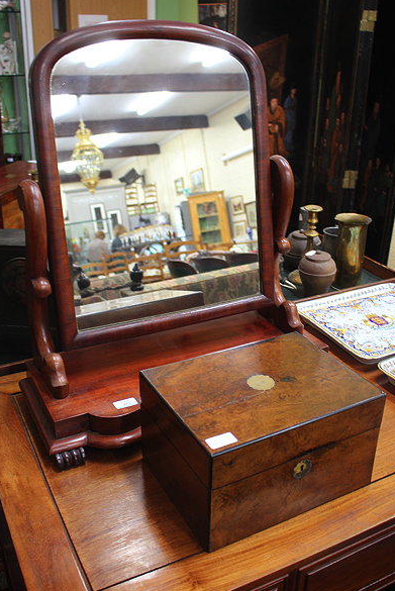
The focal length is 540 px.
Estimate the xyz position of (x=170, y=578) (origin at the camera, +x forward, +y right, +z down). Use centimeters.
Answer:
(73, -4, 38)

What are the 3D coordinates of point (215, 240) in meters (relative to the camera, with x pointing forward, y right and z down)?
(1.23, 0.04, -0.12)

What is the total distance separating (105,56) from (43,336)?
1.73 feet

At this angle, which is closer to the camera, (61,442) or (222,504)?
(222,504)

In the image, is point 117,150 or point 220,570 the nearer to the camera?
point 220,570

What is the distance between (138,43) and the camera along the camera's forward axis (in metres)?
1.01

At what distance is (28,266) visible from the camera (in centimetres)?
95

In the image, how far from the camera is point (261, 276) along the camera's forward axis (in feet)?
3.94

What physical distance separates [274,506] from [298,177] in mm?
1988

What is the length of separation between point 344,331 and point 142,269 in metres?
0.51

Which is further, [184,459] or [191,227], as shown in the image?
[191,227]

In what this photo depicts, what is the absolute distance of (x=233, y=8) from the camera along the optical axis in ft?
7.29

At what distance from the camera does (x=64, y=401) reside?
97 centimetres

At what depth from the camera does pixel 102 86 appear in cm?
100

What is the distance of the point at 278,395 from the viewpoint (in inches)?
33.5

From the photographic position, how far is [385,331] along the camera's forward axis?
4.29 ft

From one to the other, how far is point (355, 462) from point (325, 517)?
0.10 m

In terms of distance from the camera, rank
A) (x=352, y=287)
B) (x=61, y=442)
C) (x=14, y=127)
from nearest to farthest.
1. (x=61, y=442)
2. (x=352, y=287)
3. (x=14, y=127)

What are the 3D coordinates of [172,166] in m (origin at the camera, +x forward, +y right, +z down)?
(1.11, -0.05, -0.27)

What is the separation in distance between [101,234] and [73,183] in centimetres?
14

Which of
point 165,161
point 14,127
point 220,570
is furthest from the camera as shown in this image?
point 14,127

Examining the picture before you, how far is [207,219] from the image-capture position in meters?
1.19

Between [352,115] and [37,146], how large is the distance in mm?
1613
